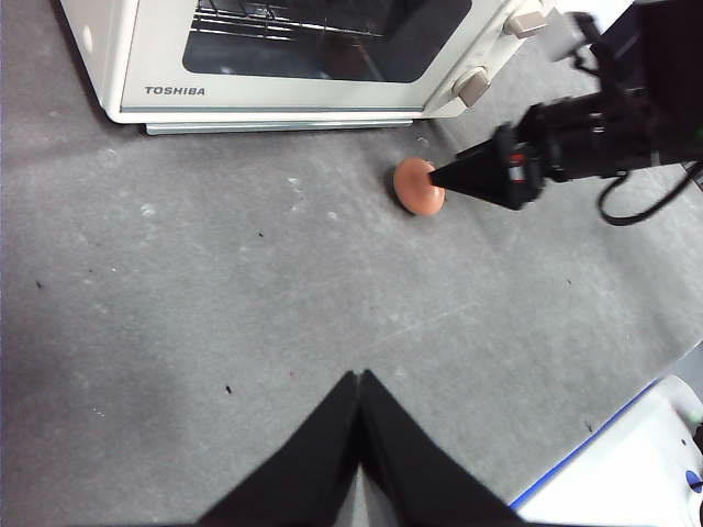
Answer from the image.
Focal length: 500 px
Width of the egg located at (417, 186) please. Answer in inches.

Just about 1.3 in.

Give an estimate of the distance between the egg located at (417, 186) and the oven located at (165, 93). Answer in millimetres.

The distance is about 225 mm.

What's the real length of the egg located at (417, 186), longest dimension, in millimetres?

About 59 mm, I think.

